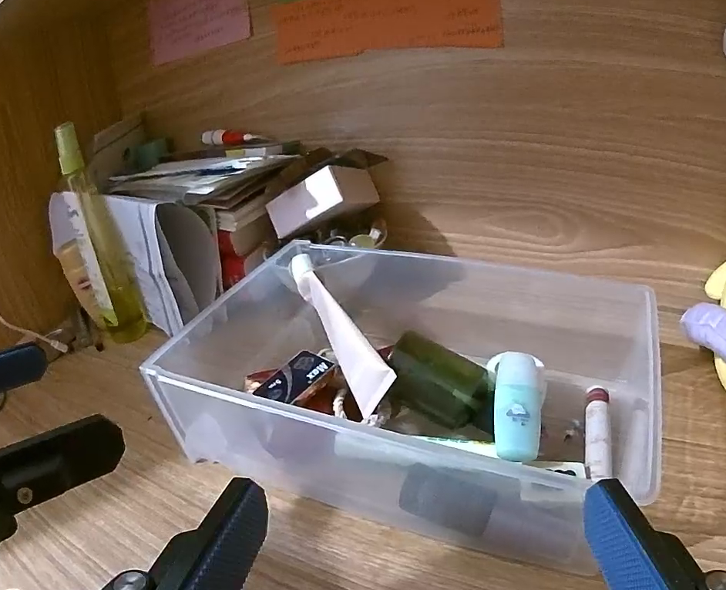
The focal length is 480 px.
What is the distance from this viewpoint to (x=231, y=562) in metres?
0.09

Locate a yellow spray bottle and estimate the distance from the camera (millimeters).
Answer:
(96, 261), 391 millimeters

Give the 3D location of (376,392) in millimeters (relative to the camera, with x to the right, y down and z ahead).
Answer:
(7, 53, 253)

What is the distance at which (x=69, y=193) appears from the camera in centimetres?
36.0

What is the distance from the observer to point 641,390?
0.20m

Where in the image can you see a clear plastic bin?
[647,392]

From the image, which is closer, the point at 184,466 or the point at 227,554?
the point at 227,554

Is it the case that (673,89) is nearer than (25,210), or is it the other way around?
(673,89)

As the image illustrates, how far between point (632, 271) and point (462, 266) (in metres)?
0.17

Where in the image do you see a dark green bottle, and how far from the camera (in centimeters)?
(439, 376), 25.3 centimeters

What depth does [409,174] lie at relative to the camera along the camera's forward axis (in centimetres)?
41.5

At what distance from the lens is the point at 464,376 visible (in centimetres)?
25.4

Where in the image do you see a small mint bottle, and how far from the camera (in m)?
(518, 407), 0.228 m

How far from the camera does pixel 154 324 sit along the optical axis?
0.45m

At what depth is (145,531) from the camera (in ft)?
0.78

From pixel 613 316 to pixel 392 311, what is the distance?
157mm

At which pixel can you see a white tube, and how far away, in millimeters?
(347, 345), 276 millimeters

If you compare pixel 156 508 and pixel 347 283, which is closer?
pixel 156 508

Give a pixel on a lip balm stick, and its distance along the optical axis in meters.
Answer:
[597, 430], 0.233 meters

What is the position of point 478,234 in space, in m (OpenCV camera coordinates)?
(0.100, -0.055, 0.411)

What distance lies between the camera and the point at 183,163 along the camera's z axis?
41.3cm

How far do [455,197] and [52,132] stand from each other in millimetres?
464

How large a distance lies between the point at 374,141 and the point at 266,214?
0.12 meters
